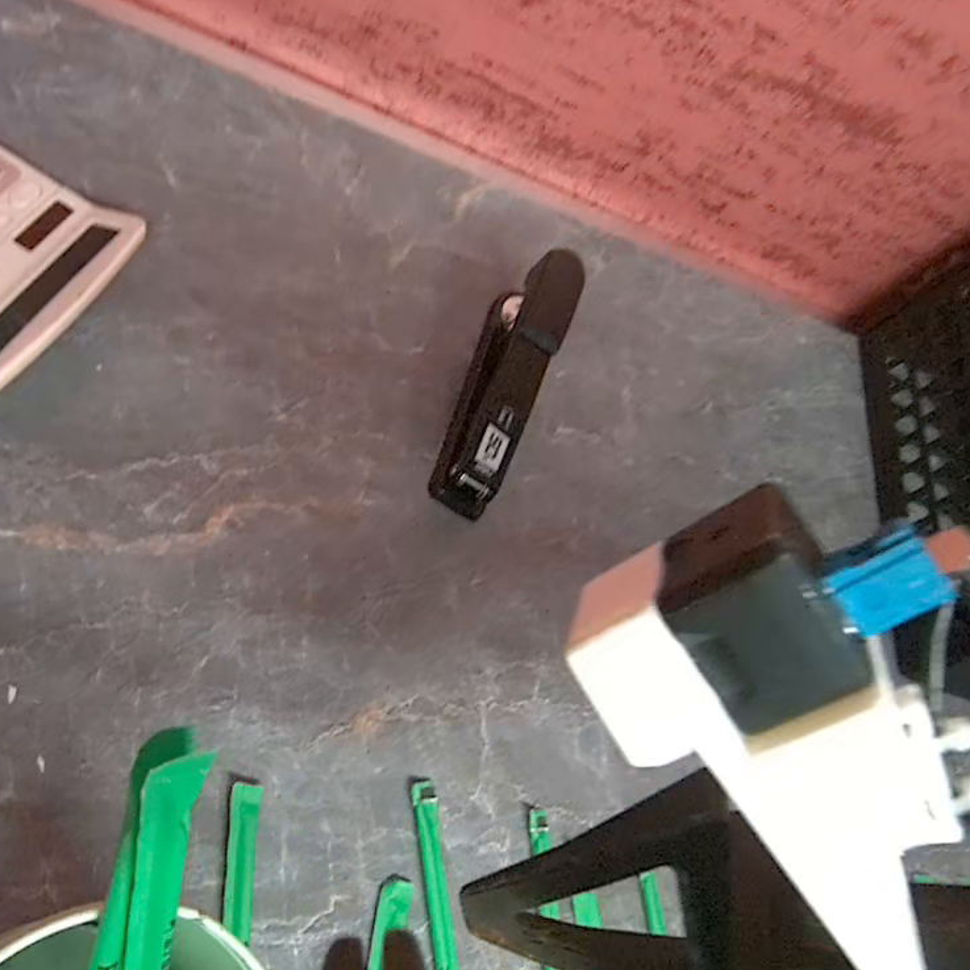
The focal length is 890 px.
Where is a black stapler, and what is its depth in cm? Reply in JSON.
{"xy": [527, 321], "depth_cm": 48.0}
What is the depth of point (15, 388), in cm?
41.0
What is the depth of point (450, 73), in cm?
57.0
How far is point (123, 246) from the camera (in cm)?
40.6
